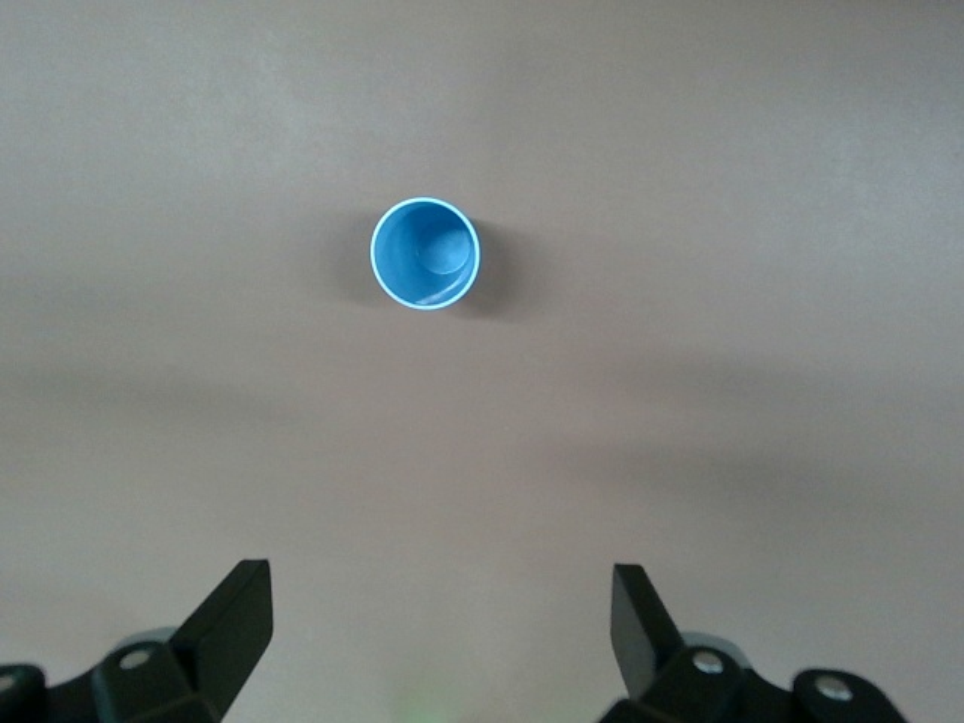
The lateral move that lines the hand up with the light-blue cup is 3.8 cm left.
